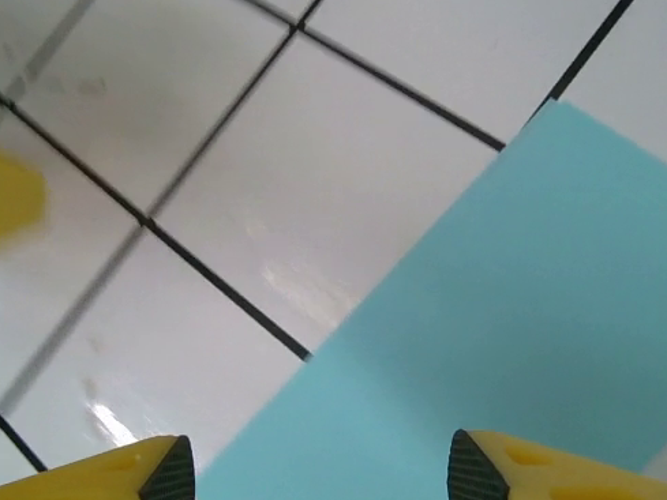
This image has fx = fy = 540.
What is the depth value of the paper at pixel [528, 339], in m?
0.177 metres
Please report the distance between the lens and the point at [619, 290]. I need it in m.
0.174 metres
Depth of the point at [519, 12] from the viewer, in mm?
202 millimetres
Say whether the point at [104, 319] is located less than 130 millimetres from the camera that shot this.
no
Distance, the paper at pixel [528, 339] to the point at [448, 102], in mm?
89 millimetres
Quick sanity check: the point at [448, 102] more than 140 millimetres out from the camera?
yes
